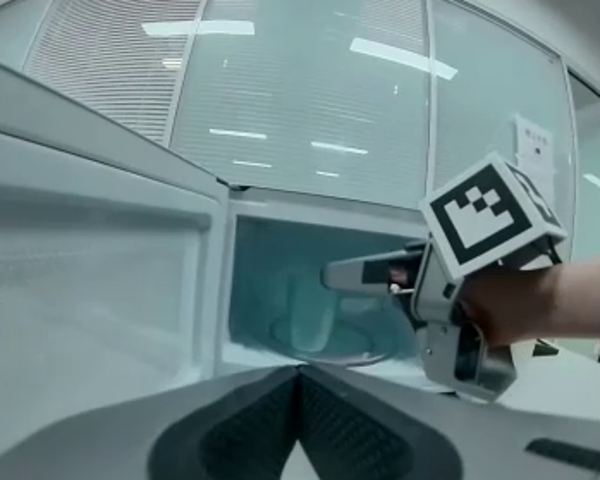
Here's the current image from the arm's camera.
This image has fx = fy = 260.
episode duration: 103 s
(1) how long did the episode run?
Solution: The episode ran for 103 s.
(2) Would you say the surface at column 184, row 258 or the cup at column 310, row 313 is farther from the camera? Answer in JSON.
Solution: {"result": "cup at column 310, row 313"}
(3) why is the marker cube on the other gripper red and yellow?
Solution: It's black and white.
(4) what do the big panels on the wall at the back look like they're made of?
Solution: Glass
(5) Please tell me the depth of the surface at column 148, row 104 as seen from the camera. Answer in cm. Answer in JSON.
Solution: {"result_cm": 92.7}
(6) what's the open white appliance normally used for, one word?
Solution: Heating
